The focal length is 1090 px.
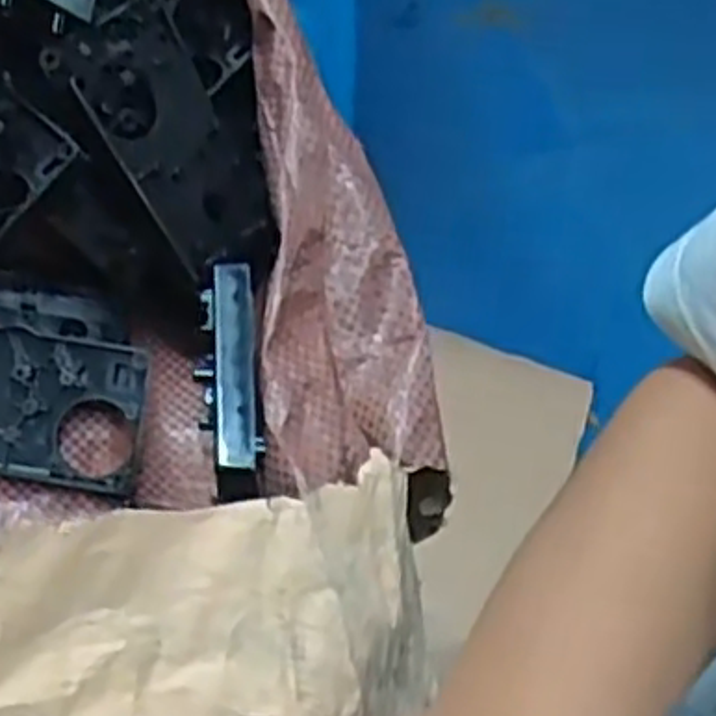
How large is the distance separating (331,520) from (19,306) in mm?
188

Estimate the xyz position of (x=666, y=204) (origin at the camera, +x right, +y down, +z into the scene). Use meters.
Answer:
(0.528, -0.264, 1.966)

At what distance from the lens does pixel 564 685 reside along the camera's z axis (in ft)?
1.052

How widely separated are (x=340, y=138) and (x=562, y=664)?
242mm

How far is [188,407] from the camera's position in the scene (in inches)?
19.39

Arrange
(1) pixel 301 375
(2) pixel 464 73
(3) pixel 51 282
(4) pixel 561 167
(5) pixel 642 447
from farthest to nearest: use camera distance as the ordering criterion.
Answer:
(2) pixel 464 73, (4) pixel 561 167, (3) pixel 51 282, (1) pixel 301 375, (5) pixel 642 447

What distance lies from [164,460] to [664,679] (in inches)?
9.03

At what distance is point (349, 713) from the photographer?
14.51 inches

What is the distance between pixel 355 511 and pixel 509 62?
1875 mm

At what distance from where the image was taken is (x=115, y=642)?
1.152ft

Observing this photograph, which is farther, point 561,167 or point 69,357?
point 561,167

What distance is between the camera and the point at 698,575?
14.35 inches

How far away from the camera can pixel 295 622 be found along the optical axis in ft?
1.219

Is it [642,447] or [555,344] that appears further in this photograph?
[555,344]

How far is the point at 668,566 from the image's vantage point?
14.26 inches

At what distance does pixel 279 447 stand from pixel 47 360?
0.107 metres

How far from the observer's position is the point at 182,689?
14.07 inches

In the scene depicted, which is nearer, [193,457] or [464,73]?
[193,457]

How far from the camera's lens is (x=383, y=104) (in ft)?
6.888

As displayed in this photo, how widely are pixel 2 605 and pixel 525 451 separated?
720mm

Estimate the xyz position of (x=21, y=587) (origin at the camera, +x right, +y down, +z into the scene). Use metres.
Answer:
(-0.104, 0.071, 0.328)

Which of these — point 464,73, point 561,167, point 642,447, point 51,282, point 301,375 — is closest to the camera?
point 642,447

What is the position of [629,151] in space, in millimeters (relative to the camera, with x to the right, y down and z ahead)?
(465, -358, 1963)
